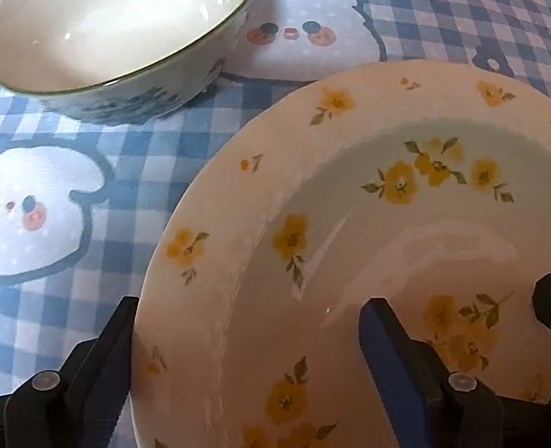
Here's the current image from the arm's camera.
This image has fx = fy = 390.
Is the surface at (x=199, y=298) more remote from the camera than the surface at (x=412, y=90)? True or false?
False
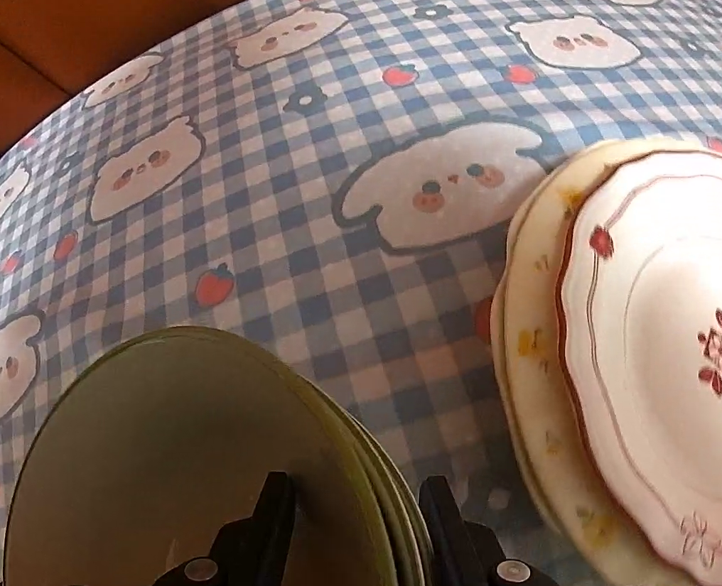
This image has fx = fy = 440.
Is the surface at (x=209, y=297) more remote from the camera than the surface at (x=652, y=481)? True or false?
True
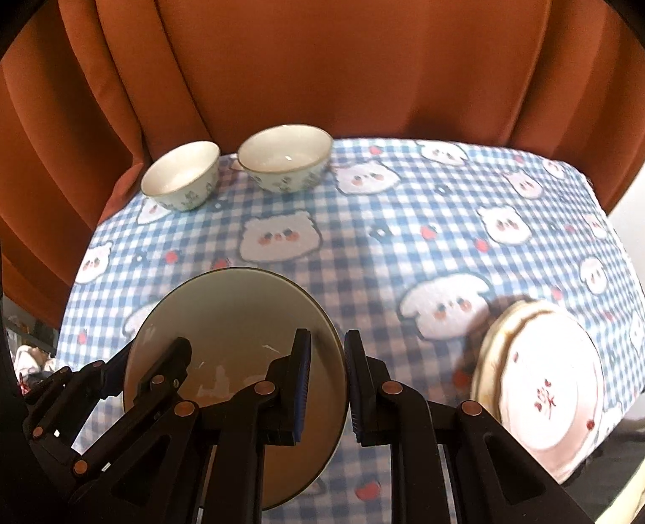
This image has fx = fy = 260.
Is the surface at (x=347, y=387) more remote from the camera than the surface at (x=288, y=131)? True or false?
False
